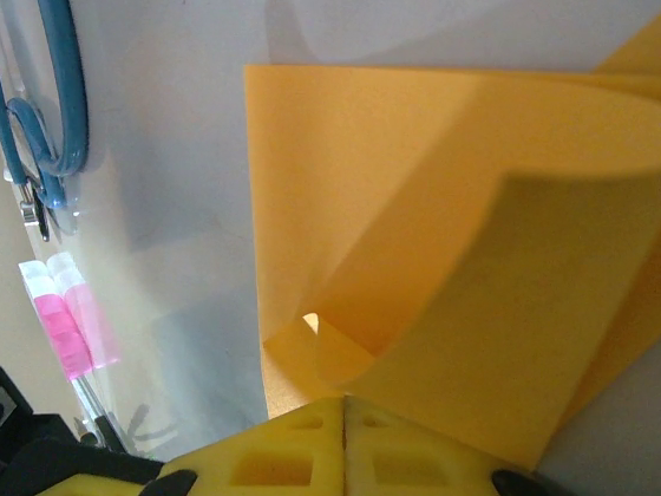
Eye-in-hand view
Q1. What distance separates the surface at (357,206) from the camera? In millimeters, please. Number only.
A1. 76

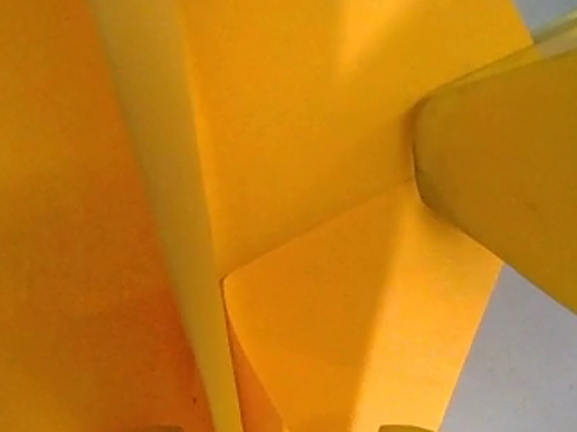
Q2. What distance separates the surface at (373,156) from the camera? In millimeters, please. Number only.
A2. 116

